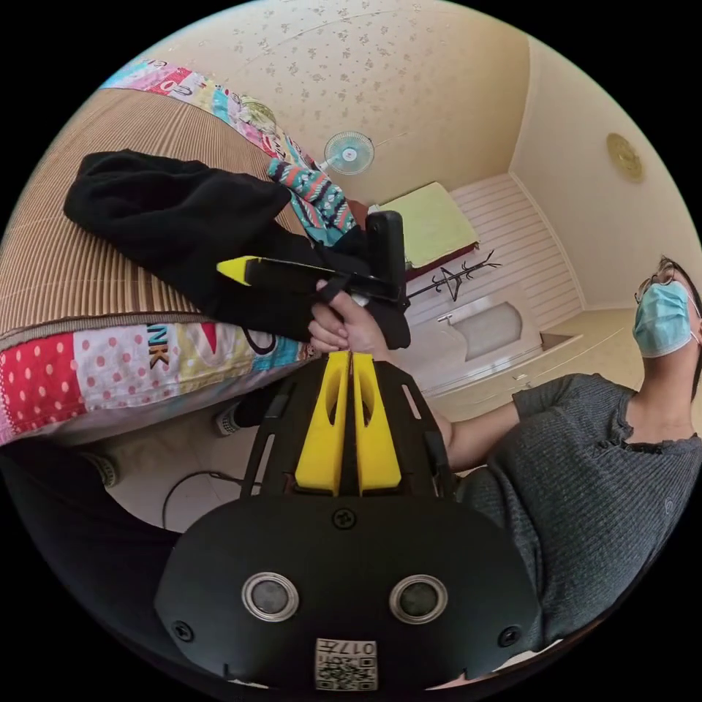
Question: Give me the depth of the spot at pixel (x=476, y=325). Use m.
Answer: Approx. 2.82 m

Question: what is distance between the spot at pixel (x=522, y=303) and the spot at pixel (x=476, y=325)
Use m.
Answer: Approx. 0.87 m

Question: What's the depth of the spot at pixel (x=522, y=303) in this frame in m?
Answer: Approx. 2.50 m

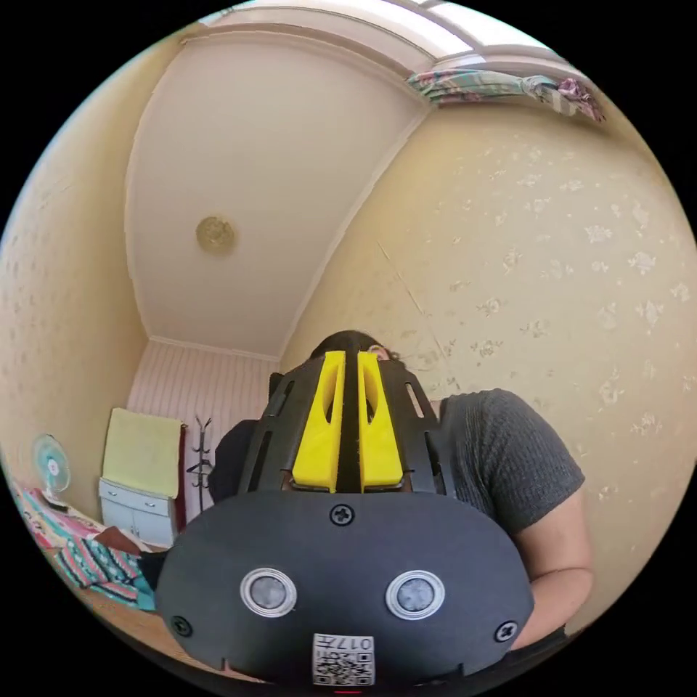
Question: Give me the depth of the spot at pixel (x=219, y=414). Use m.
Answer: Approx. 2.84 m

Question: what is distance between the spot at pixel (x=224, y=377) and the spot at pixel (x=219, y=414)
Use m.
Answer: Approx. 0.66 m

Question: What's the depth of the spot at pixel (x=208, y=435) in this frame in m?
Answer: Approx. 2.55 m

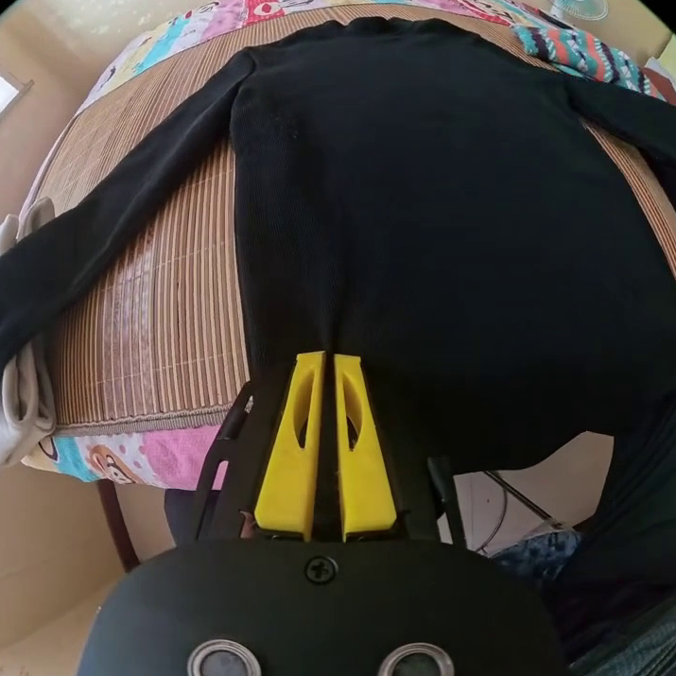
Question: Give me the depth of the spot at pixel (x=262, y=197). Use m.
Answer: Approx. 0.25 m

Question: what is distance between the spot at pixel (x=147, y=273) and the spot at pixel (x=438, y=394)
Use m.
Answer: Approx. 0.35 m

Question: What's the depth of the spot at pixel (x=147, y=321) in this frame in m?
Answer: Approx. 0.26 m

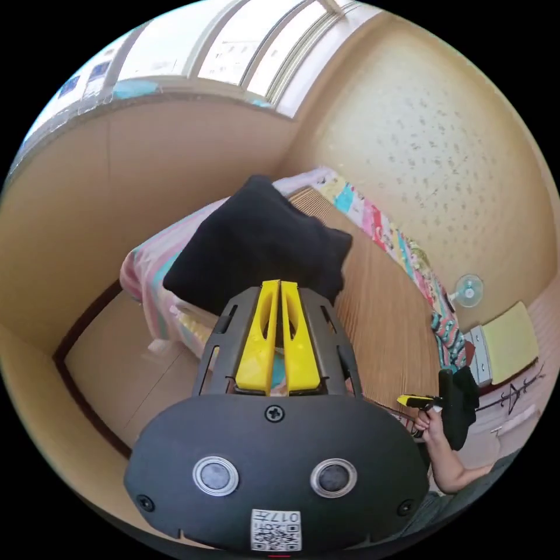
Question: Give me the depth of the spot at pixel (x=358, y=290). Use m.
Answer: Approx. 0.66 m

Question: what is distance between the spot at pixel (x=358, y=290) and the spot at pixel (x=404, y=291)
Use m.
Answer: Approx. 0.52 m

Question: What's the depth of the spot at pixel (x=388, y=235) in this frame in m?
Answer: Approx. 1.32 m

